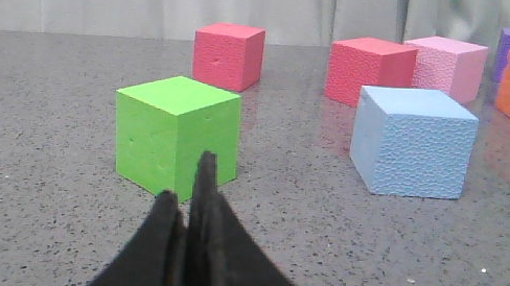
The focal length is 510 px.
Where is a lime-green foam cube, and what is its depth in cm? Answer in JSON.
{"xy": [170, 119], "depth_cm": 30.5}
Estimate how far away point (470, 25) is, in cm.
78.3
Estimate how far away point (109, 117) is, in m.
0.459
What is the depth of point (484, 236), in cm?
30.9
